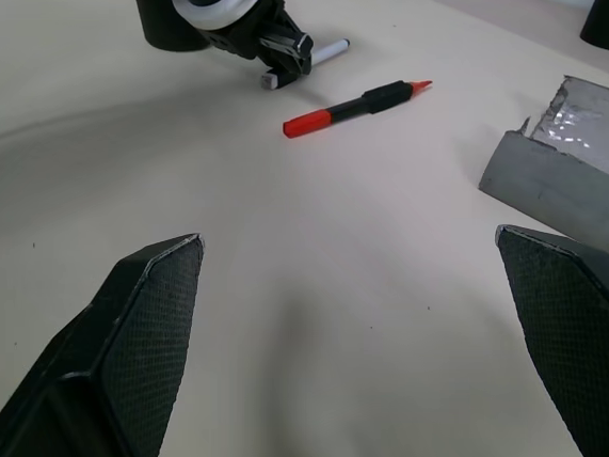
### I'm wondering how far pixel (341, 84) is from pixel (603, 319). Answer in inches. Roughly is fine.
Close to 12 in.

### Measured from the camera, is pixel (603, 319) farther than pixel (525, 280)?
No

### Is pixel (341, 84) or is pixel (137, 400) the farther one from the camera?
I think pixel (341, 84).

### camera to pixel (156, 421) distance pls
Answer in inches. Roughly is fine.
The camera is 3 in from pixel (156, 421).

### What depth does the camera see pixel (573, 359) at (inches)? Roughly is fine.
Around 3 in.

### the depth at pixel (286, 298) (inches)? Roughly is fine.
About 7 in from the camera.

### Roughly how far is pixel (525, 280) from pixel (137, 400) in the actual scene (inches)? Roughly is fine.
Just about 3 in.

